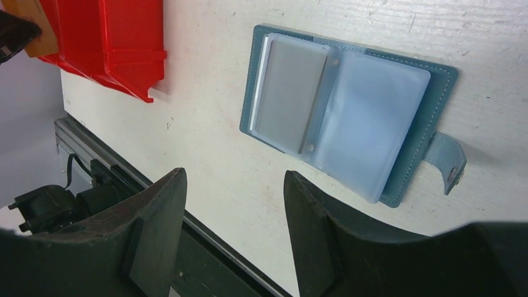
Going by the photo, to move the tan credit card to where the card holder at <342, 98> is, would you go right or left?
Right.
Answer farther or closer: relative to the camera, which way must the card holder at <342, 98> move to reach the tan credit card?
Farther.
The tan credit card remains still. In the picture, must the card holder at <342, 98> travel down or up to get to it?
Up.
